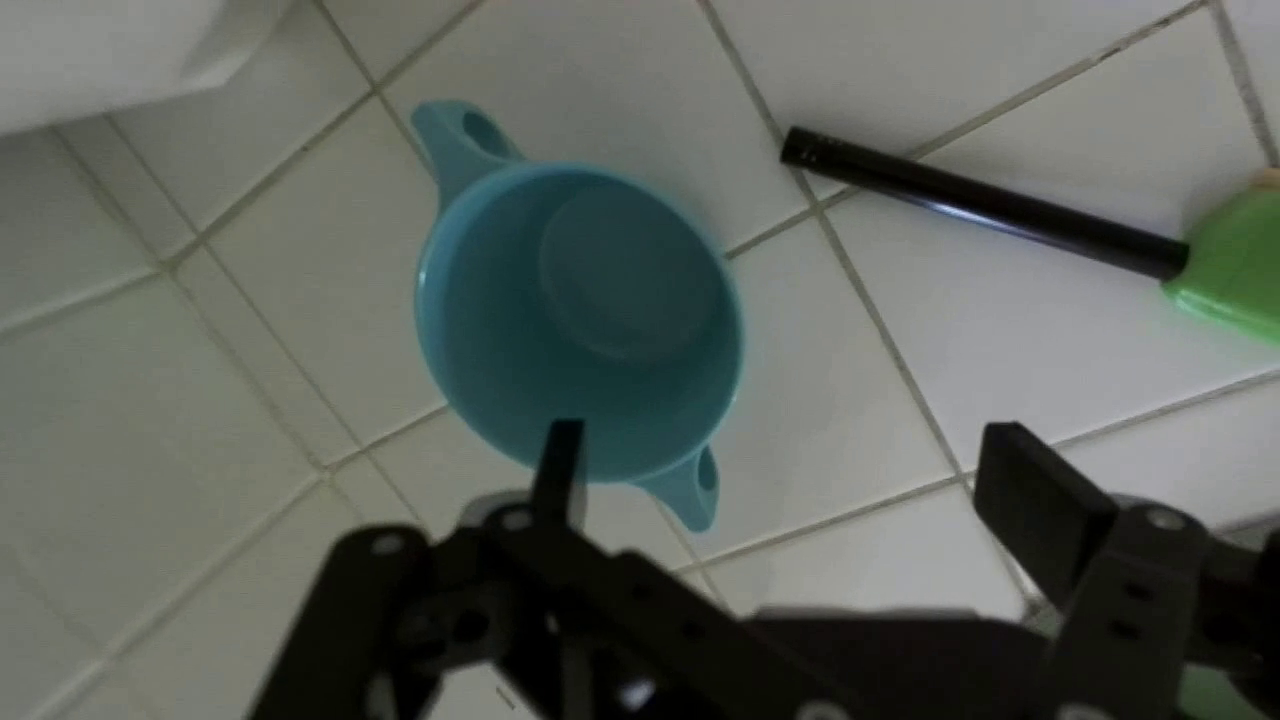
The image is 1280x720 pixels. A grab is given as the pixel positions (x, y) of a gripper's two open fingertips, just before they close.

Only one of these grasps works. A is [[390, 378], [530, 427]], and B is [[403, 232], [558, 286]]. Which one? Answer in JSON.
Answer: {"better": "B", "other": "finger_hits_object"}

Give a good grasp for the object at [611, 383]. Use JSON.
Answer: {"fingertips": [[647, 274], [823, 265]]}

